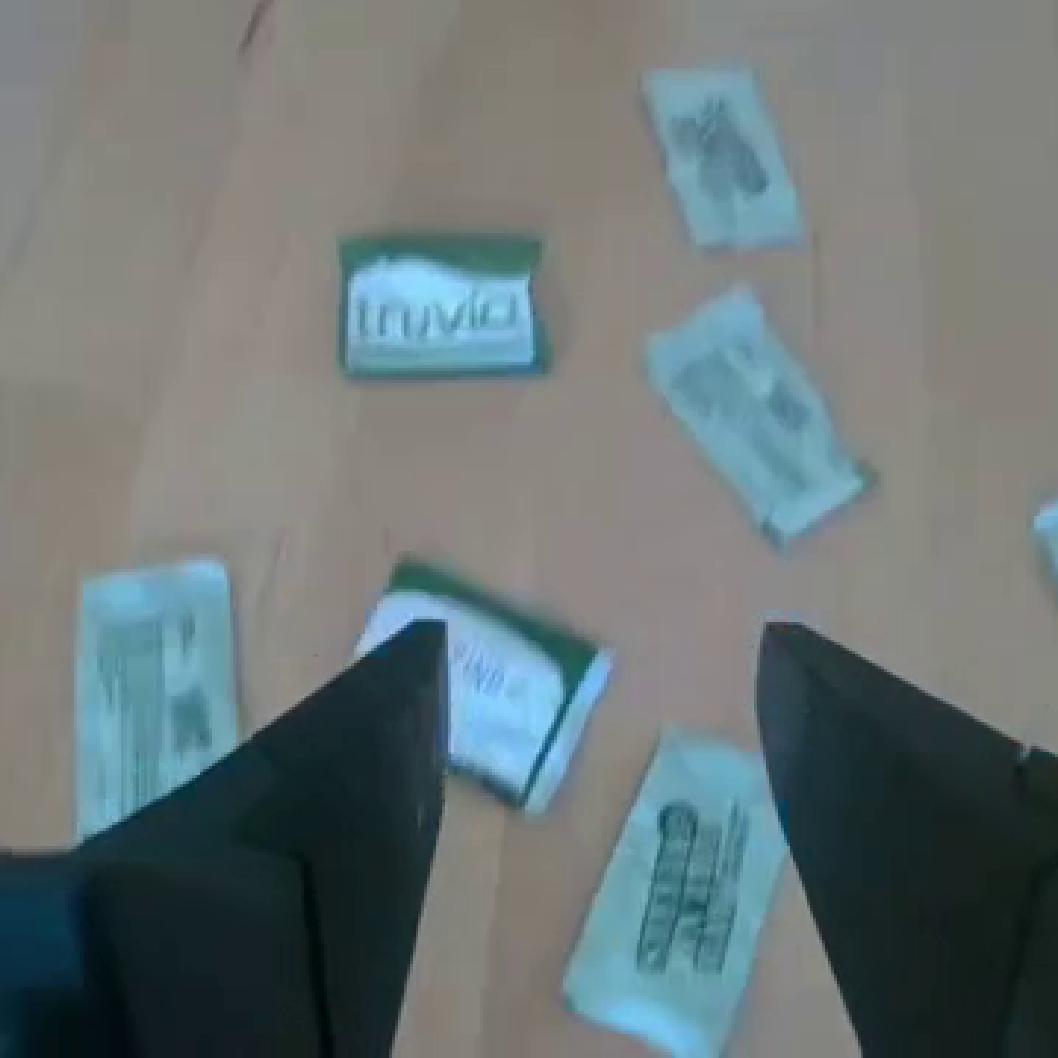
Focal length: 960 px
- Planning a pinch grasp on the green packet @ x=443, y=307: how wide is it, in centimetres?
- 4.9 cm
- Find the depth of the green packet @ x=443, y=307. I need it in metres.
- 0.238 m
